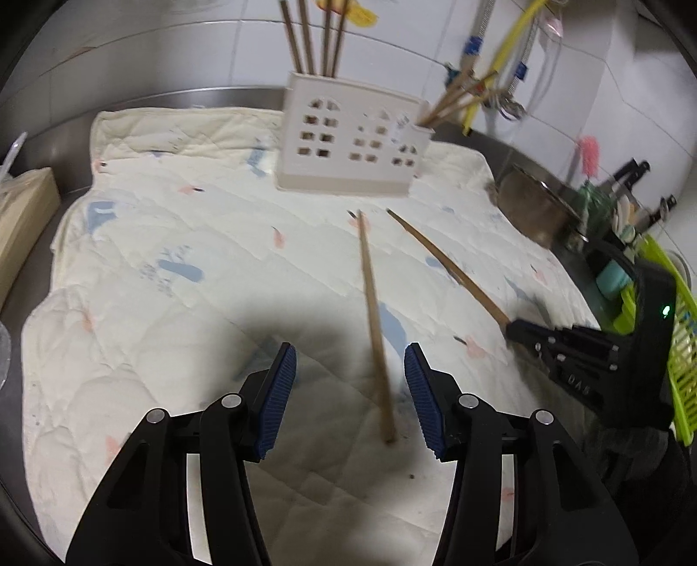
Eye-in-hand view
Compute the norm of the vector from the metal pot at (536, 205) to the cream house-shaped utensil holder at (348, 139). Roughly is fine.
33 cm
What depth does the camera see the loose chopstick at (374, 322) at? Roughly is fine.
20 cm
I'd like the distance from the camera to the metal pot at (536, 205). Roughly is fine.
36 cm
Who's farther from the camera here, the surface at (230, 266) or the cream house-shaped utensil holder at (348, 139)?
the cream house-shaped utensil holder at (348, 139)
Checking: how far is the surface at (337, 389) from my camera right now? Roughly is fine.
16 cm
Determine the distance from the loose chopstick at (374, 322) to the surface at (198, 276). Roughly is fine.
14 cm
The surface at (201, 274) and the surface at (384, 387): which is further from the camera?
the surface at (201, 274)
